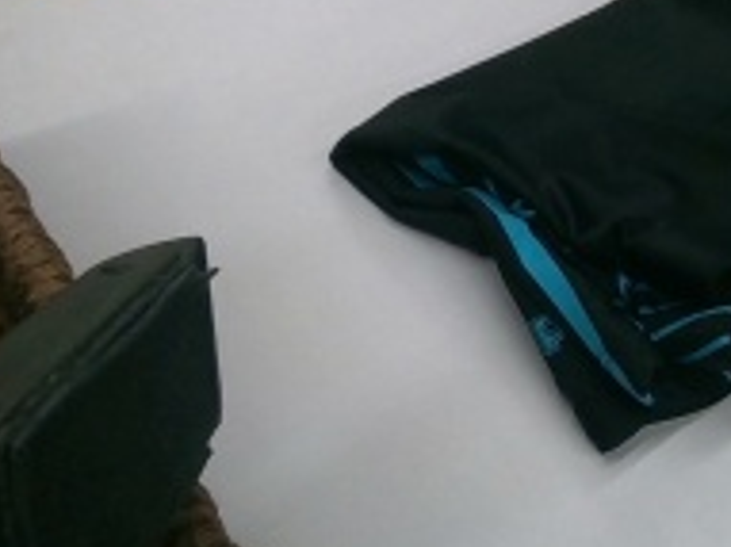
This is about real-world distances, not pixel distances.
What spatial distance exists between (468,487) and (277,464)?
0.051 m

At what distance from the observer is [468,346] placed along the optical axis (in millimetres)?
250

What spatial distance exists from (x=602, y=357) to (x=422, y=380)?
0.174 feet

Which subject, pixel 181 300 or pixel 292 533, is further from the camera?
pixel 292 533

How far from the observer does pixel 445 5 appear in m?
0.367

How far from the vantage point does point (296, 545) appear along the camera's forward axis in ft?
0.701

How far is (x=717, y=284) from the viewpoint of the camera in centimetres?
21.7

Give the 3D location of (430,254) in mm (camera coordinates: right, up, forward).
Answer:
(22, 6, 274)

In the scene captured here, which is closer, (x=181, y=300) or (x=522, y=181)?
(x=181, y=300)

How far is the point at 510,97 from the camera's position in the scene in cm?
28.6

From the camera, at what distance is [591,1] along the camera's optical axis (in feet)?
1.213

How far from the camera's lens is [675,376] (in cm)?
22.3

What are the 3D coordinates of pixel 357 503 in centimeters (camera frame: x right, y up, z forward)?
(-0.1, -5.9, 22.0)

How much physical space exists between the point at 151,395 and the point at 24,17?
323 mm

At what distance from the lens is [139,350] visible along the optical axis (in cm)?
8.0

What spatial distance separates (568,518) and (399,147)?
5.10 inches

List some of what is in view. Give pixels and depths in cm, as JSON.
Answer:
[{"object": "garment", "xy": [694, 174], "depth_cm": 26.5}]
